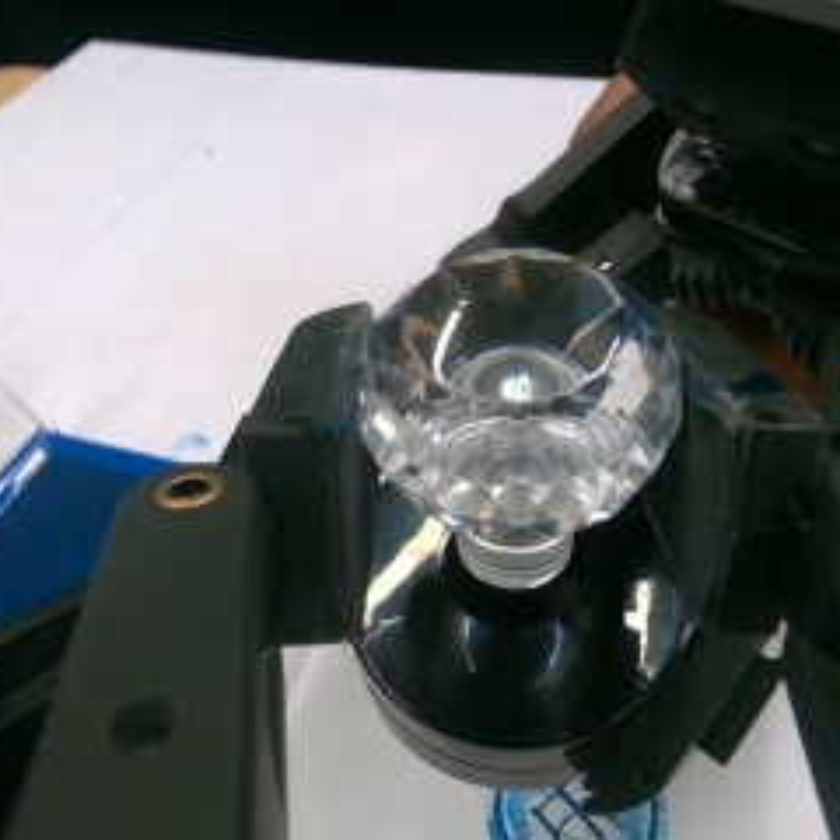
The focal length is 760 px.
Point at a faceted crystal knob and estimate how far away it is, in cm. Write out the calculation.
Location: (519, 376)
Opposite edges: (415, 498), (625, 287)
Apparent size = √((625 - 415)² + (498 - 287)²) = 298 px
Real size ≈ 3.2 cm
Distance from the camera = focal length × real size / apparent size = 760 × 3.2 / 298 = 8.2 cm
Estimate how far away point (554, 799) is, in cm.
18.9
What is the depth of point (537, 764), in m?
0.100
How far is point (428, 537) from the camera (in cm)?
10.1
